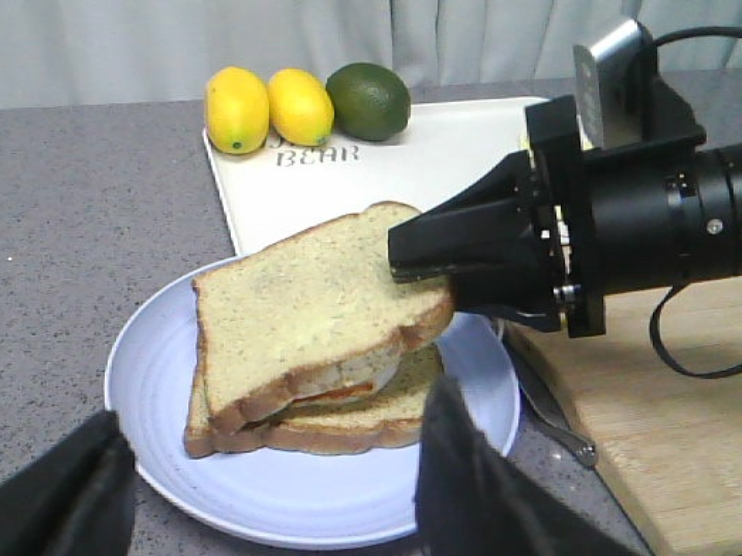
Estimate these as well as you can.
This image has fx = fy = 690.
Operator: Is the lime's width under 0.14 m? Reply YES or NO.
Robot: YES
Operator: Please determine how far apart the plate located at column 290, row 508 and the bread located at column 310, row 303 are. I need it in m. Reply in plain English.
Robot: I get 0.103 m.
